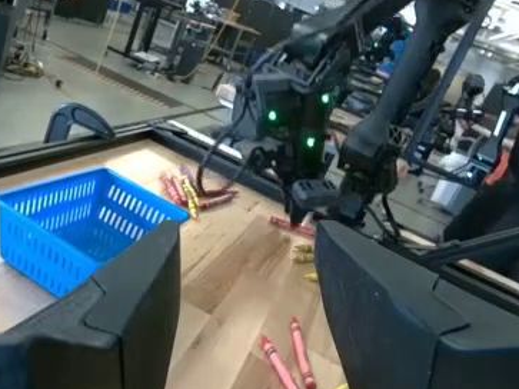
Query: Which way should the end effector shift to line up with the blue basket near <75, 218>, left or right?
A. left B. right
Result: A.
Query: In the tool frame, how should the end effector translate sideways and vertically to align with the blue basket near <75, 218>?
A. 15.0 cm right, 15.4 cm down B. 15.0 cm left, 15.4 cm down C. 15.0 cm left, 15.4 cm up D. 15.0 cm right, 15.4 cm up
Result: B.
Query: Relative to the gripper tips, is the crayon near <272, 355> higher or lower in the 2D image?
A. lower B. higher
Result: A.
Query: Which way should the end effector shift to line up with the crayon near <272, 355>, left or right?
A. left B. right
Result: B.
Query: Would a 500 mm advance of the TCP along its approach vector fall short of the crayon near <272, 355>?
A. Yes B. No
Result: B.
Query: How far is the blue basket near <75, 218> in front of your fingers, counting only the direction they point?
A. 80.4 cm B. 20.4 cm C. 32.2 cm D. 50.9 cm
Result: C.
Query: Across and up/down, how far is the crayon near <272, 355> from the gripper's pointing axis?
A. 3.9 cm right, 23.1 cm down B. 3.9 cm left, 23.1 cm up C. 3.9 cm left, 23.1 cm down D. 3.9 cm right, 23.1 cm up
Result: A.
